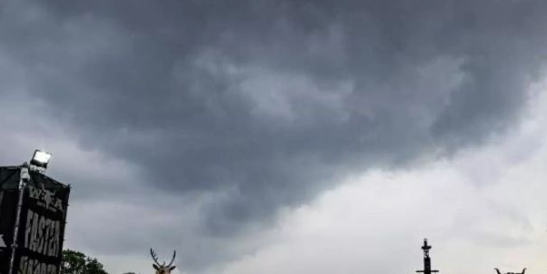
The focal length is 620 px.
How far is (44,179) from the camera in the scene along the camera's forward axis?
2482cm

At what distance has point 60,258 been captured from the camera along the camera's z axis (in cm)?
2577

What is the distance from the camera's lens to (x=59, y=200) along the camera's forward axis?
25.7 meters

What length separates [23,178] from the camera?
23145 millimetres

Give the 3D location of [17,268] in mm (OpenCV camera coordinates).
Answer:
(-9128, 4666, 22679)

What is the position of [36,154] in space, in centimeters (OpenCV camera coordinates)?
(-910, 66, 2431)

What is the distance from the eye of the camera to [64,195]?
2612 centimetres

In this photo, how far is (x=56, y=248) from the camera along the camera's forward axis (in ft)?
83.6

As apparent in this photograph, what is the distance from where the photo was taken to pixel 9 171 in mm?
23359

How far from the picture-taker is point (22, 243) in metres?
22.9

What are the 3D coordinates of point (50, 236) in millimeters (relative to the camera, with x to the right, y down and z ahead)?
(-8791, 3899, 24983)

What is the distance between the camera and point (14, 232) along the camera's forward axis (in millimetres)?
22576

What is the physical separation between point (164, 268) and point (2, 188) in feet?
54.0
